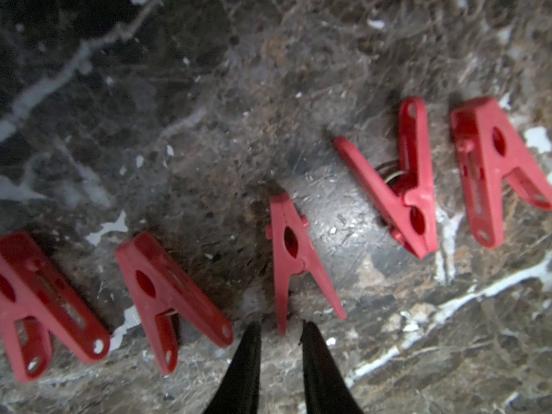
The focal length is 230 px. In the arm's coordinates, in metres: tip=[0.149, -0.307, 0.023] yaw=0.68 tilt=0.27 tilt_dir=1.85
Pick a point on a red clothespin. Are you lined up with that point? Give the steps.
Red clothespin: at (494, 156)
Going straight down, the gripper lands at: (278, 330)
Gap right in the picture ≈ 0.080 m
Gap up in the picture ≈ 0.067 m
Picture right, in the arm's axes = (cos(yaw), sin(yaw)) = (cos(0.68), sin(0.68)) = (0.778, 0.629)
Picture up, in the arm's axes = (-sin(yaw), cos(yaw)) = (-0.629, 0.778)
Move = gap right · picture right + gap up · picture up = 0.080 · (0.778, 0.629) + 0.067 · (-0.629, 0.778) = (0.020, 0.102) m
Goal = tip + move = (0.149, -0.307) + (0.020, 0.102) = (0.169, -0.205) m
Distance to move = √(0.020² + 0.102²) = 0.104 m
Lined up (within 0.02 m)? 0.104 ≥ 0.02, so no
